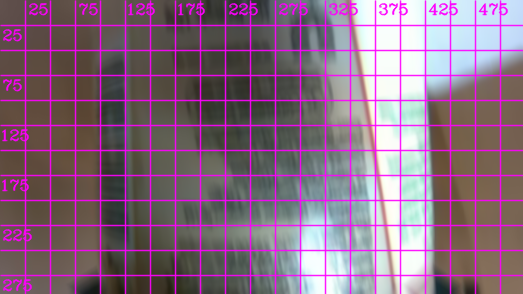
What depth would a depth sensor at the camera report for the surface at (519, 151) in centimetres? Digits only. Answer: 76.7
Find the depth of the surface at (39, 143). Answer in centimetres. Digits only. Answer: 30.9
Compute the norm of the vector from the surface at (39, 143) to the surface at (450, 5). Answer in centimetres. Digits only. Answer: 77.3
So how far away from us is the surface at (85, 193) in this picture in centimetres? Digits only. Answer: 32.1
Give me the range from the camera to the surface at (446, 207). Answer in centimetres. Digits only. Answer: 81.3
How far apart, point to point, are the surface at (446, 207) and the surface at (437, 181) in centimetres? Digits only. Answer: 7.6
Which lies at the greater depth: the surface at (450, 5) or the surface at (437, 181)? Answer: surface at (437, 181)
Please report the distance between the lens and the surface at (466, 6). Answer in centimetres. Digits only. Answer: 62.6
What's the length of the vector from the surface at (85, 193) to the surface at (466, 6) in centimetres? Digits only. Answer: 79.0
